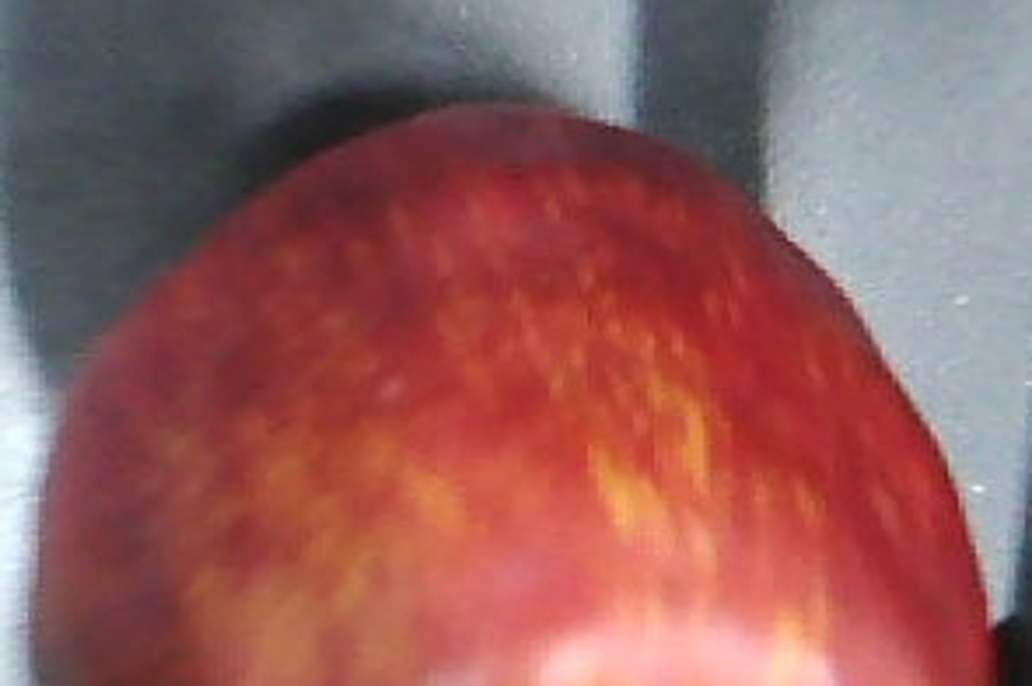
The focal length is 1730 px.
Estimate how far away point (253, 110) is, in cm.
15.2
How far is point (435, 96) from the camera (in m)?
0.153
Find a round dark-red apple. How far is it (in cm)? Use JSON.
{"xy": [512, 621], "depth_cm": 9.7}
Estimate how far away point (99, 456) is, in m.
0.117
